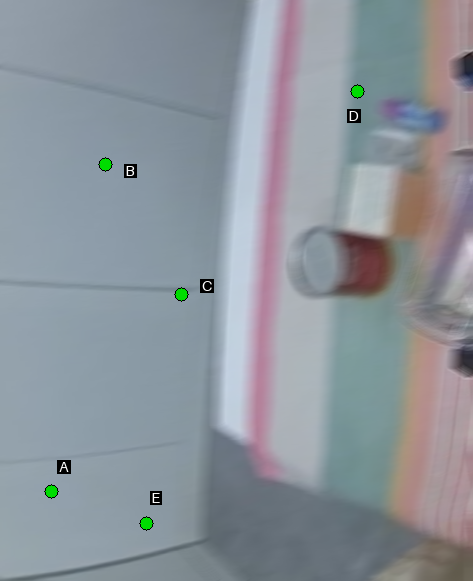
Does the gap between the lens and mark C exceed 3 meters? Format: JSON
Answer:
{"result": false}
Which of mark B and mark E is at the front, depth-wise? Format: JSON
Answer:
{"result": "mark B"}
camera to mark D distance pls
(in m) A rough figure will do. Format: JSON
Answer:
{"result_m": 0.4}
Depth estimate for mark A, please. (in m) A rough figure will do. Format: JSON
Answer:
{"result_m": 1.2}
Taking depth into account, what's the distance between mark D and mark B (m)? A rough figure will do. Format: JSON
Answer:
{"result_m": 0.8}
